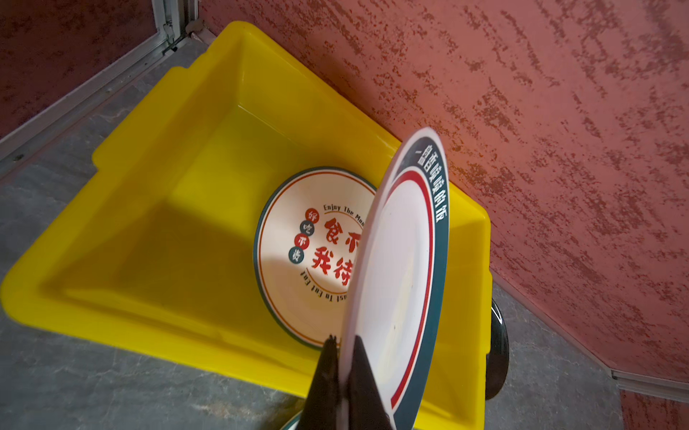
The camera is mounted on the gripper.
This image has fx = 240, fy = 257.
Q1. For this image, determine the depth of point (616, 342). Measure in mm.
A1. Roughly 525 millimeters.

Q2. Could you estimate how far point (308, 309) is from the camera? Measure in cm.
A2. Roughly 26 centimeters.

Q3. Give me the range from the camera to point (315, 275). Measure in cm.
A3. Roughly 27 centimeters.

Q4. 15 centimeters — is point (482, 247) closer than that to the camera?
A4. No.

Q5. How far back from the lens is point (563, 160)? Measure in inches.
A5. Roughly 11 inches.

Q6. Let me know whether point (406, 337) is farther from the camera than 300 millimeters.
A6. No.

